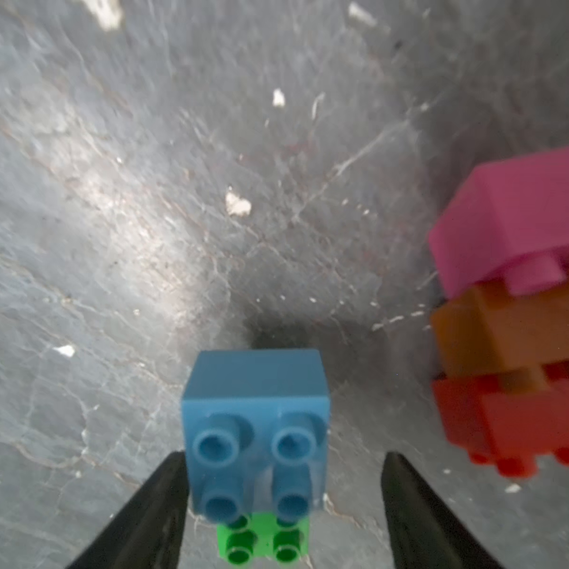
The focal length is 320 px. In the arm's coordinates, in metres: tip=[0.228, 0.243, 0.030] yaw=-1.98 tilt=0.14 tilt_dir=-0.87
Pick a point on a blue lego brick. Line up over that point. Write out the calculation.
Blue lego brick: at (255, 399)
Where the gripper would land: (289, 413)
Error right in the image ≈ -0.009 m
Error up in the image ≈ 0.036 m
Image right, in the arm's axes = (cos(yaw), sin(yaw)) = (cos(-1.98), sin(-1.98)) = (-0.398, -0.917)
Image up, in the arm's axes = (-sin(yaw), cos(yaw)) = (0.917, -0.398)
Move = error right · image right + error up · image up = -0.009 · (-0.398, -0.917) + 0.036 · (0.917, -0.398) = (0.037, -0.006) m
Target = tip + move = (0.228, 0.243) + (0.037, -0.006) = (0.265, 0.237) m
Distance to move = √(0.037² + (-0.006)²) = 0.037 m
Lined up before moving (within 0.02 m)? 0.037 ≥ 0.02, so no
